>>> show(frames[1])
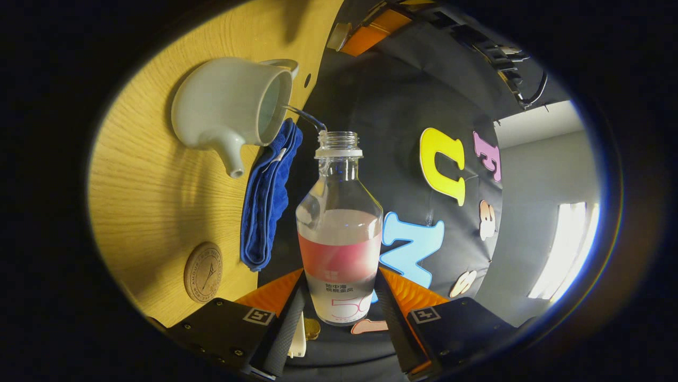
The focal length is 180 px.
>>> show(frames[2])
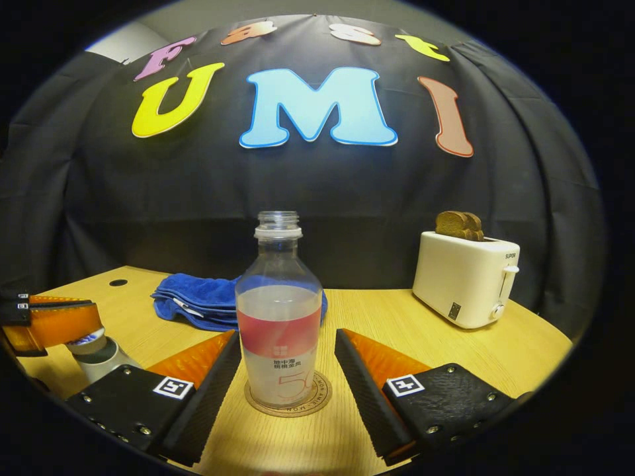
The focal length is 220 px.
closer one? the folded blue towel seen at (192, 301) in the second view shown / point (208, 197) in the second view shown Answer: The folded blue towel seen at (192, 301) in the second view shown is nearer.
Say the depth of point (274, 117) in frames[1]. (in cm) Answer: It's 10.7cm away.
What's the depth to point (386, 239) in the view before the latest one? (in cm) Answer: Roughly 50.6cm.
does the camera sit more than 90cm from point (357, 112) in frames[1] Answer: Nope
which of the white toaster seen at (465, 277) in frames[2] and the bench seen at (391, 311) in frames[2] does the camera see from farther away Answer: The bench, I'd say.
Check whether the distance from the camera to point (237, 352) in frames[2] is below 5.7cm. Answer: Nope
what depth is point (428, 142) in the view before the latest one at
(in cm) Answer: It's about 58.4cm away.
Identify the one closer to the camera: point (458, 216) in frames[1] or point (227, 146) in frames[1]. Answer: It looks like point (227, 146) in frames[1] is nearer.
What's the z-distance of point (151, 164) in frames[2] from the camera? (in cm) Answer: Estimated at 42.7cm.
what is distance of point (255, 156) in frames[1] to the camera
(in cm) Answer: Somewhere near 24.1cm.
